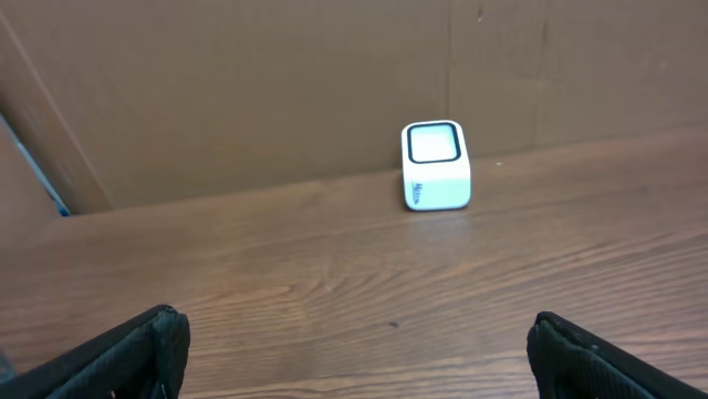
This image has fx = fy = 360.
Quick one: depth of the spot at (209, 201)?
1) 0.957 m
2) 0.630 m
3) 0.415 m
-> 2
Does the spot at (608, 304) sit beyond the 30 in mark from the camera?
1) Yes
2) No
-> 2
